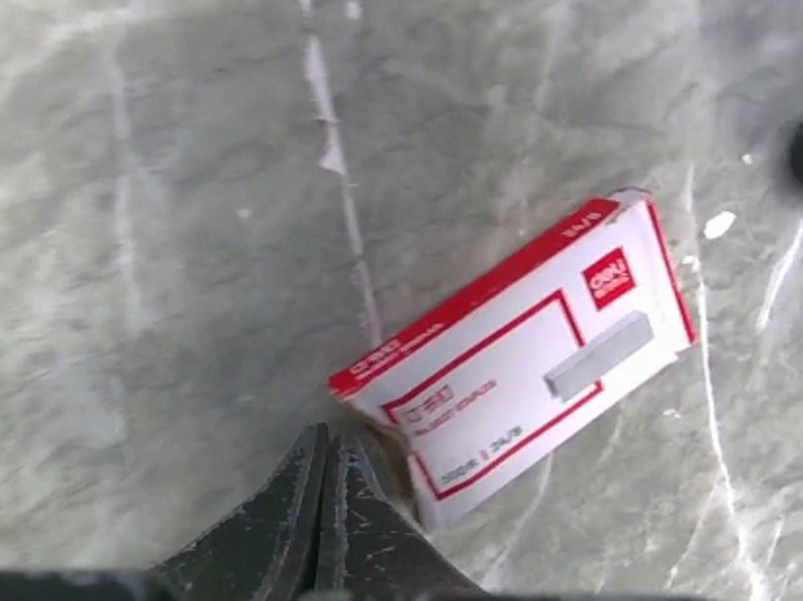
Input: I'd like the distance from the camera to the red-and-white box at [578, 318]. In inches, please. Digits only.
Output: 6.0
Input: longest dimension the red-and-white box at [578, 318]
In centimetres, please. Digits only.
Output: 6.5
